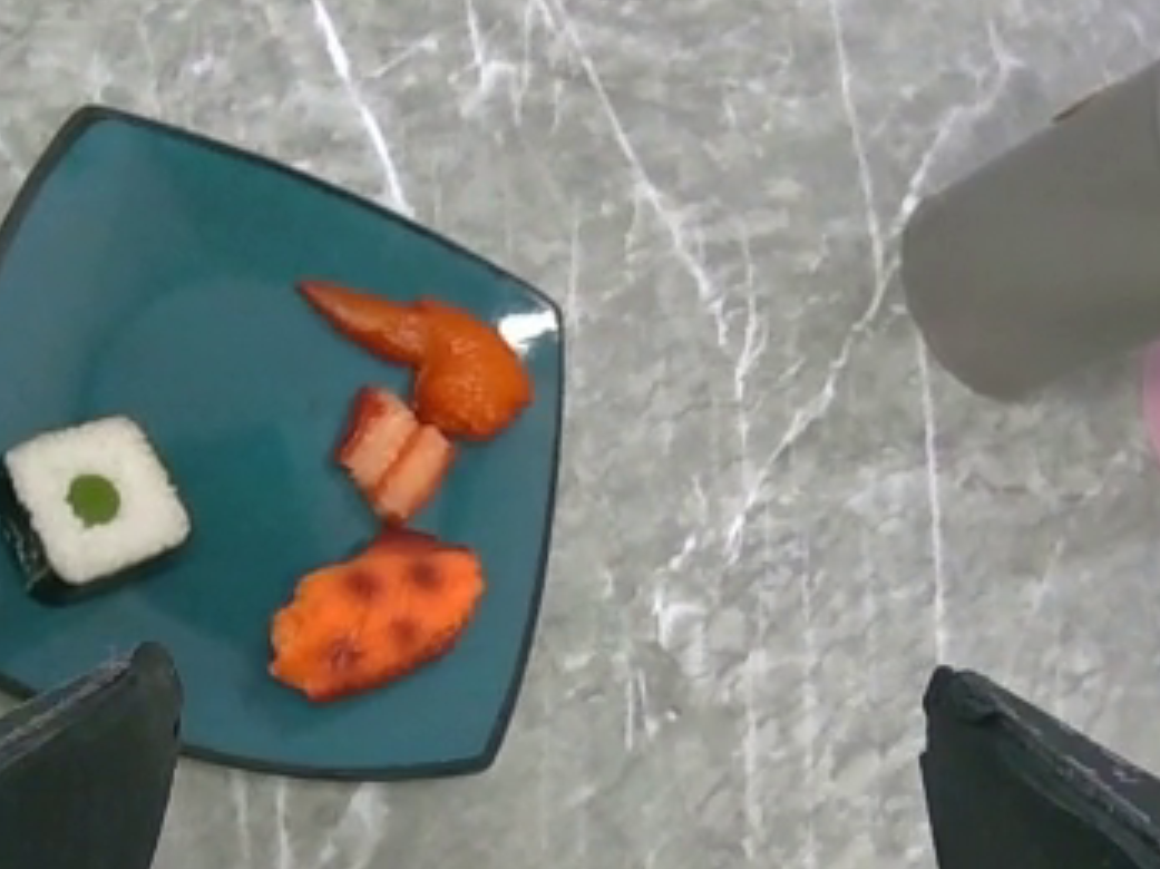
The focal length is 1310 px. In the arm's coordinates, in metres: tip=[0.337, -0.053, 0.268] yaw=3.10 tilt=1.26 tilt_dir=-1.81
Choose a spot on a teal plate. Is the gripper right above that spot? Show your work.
Teal plate: pixel (152, 252)
Spot straight below the gripper: (89, 852)
Error right in the image ≈ -0.009 m (as if seen from straight overhead; perspective puts the point's pixel right of the landing spot)
Error up in the image ≈ 0.173 m
Image right, in the arm's axes = (cos(yaw), sin(yaw)) = (cos(3.10), sin(3.10)) = (-0.999, 0.042)
Image up, in the arm's axes = (-sin(yaw), cos(yaw)) = (-0.042, -0.999)
Move = error right × image right + error up × image up = -0.009 × (-0.999, 0.042) + 0.173 × (-0.042, -0.999) = (0.002, -0.173) m
New position = tip + move = (0.337, -0.053) + (0.002, -0.173) = (0.339, -0.226) m
Length of the move = √(0.002² + (-0.173)²) = 0.173 m
Lined up (within 0.02 m)? 0.173 ≥ 0.02, so no
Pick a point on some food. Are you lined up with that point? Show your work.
Food: pixel (389, 609)
Spot straight below the gripper: (89, 852)
Error right in the image ≈ 0.070 m
Error up in the image ≈ 0.073 m
Image right, in the arm's axes = (cos(yaw), sin(yaw)) = (cos(3.10), sin(3.10)) = (-0.999, 0.042)
Image up, in the arm's axes = (-sin(yaw), cos(yaw)) = (-0.042, -0.999)
Move = error right × image right + error up × image up = 0.070 × (-0.999, 0.042) + 0.073 × (-0.042, -0.999) = (-0.073, -0.070) m
New position = tip + move = (0.337, -0.053) + (-0.073, -0.070) = (0.264, -0.123) m
Length of the move = √((-0.073)² + (-0.070)²) = 0.101 m
Lined up (within 0.02 m)? 0.101 ≥ 0.02, so no
